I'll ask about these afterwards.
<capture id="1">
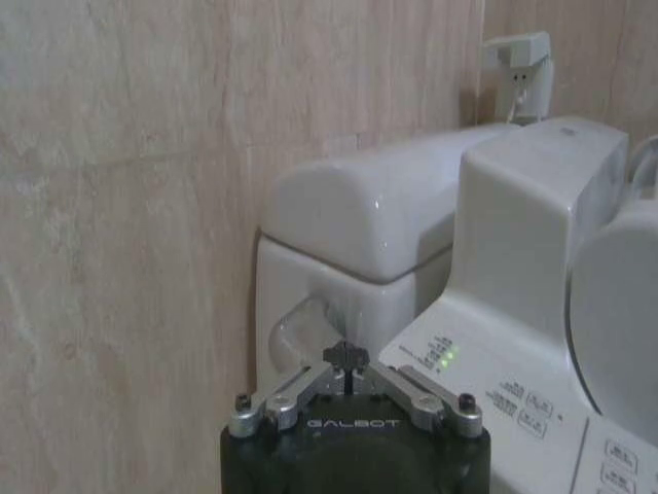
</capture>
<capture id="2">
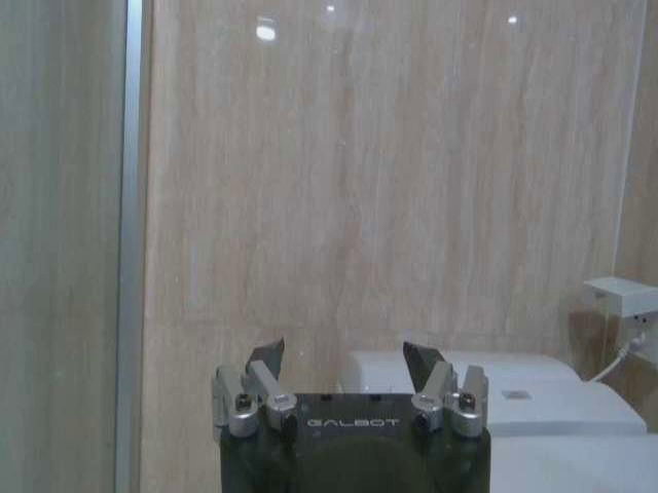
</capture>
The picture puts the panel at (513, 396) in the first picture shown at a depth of 17.5 cm.
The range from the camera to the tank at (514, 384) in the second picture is 52.1 cm.
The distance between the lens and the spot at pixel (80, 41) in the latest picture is 53.8 cm.
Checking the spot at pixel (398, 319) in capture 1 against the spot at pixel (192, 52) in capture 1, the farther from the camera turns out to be the spot at pixel (192, 52) in capture 1.
